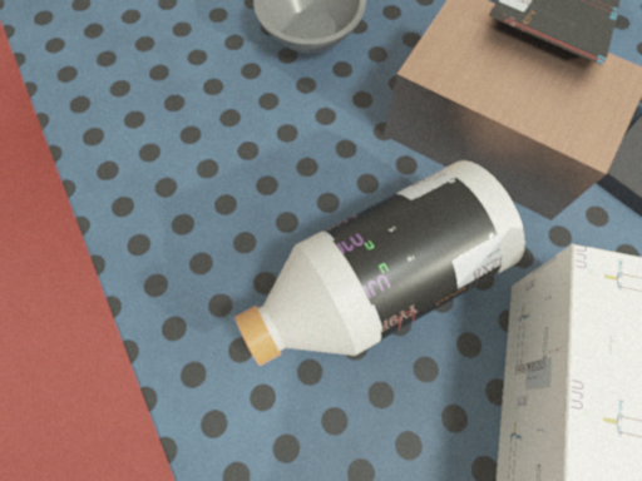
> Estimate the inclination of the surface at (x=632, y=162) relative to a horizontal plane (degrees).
0°
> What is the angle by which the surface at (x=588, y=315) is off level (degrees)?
0°
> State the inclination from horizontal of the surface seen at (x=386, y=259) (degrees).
7°
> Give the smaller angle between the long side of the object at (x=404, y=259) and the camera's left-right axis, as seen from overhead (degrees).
29°
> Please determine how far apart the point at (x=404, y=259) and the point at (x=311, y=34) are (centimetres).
21.7 centimetres
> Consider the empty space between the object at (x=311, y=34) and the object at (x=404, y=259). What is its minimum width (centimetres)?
12.3 centimetres
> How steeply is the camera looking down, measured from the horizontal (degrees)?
70°
